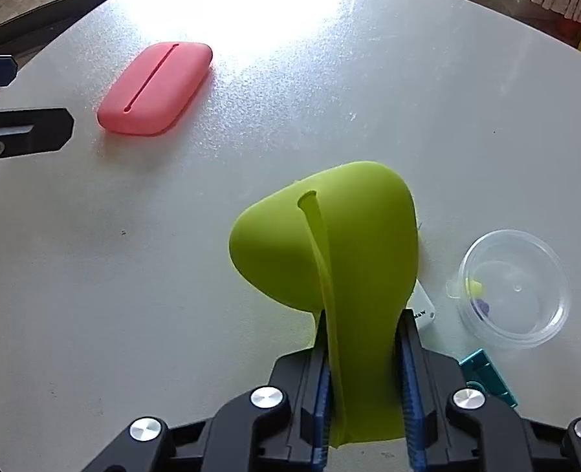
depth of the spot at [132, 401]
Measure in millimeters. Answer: 177 mm
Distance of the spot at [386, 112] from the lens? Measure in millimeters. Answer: 253 mm
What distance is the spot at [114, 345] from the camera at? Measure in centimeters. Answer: 19.1 cm
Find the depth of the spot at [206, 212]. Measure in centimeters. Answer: 22.5 cm
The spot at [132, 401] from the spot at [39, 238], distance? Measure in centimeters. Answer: 12.6 cm
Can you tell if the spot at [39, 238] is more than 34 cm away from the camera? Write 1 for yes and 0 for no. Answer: 0
